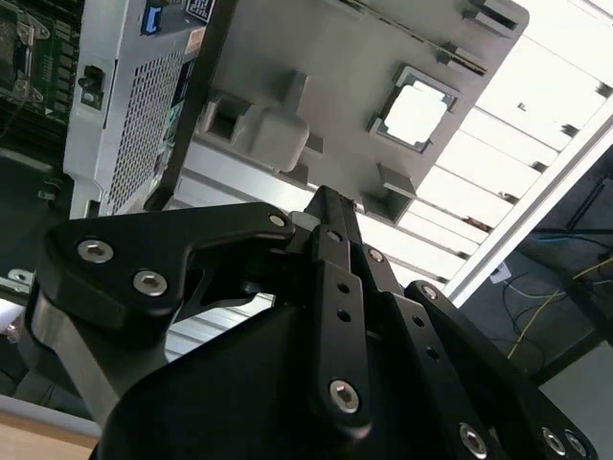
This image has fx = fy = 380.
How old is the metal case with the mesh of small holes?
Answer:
The photo can't show its age.
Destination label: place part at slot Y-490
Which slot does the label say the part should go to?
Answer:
The label says the part should go to slot Y-490.
closer to camera: the spot at pixel [41, 430] or the cpu at [419, 113]?
Answer:
I'd say the cpu at [419, 113].
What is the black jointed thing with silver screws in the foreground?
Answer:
It is a robotic gripper or hand.
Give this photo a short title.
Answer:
Robot Gripper Over Computer Hardware
